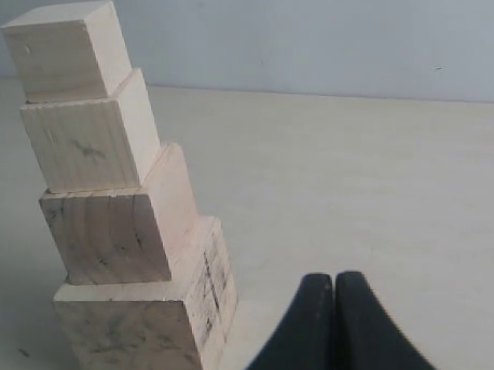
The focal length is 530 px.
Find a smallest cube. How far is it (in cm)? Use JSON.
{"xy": [69, 53], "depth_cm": 25.0}
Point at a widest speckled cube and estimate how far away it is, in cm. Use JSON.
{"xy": [143, 337], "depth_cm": 31.4}
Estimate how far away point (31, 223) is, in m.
0.521
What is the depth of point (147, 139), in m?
0.300
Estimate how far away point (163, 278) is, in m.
0.306
